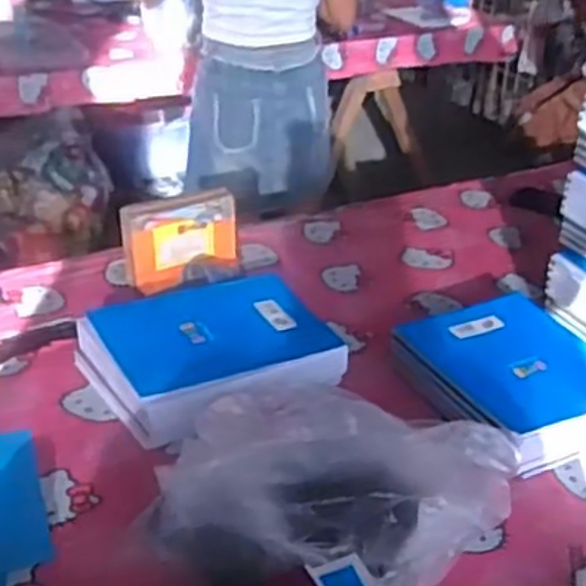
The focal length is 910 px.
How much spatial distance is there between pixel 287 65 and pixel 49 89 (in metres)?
0.571

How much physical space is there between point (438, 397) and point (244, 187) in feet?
4.830

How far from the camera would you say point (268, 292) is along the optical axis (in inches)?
47.90

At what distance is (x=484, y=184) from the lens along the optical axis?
1775 millimetres

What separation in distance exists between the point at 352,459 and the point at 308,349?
11.15 inches

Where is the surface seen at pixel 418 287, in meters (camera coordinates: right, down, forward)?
(0.187, -0.007, 1.365)

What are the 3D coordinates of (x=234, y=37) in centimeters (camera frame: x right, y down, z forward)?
(-13.2, -60.4, 232.2)

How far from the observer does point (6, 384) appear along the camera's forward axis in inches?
44.45

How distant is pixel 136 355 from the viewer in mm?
1094

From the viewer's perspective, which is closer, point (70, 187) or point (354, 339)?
point (354, 339)

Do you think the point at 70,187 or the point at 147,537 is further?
the point at 70,187

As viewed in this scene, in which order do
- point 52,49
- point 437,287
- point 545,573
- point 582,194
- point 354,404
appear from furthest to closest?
point 52,49, point 437,287, point 582,194, point 354,404, point 545,573

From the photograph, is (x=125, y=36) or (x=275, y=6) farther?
(x=125, y=36)

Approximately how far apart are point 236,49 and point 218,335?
1.366 metres

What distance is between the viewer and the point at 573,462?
1002 mm

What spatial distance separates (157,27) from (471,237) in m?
1.317

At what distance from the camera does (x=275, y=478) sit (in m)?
0.838

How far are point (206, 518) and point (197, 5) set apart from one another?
1.829 m

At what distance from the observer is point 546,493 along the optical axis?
3.157 ft

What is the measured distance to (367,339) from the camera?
1.247 m

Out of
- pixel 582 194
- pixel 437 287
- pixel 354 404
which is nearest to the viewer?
pixel 354 404

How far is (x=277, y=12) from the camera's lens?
2284 millimetres

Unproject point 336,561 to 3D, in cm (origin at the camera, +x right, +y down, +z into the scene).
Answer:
(3.7, 23.4, 77.6)
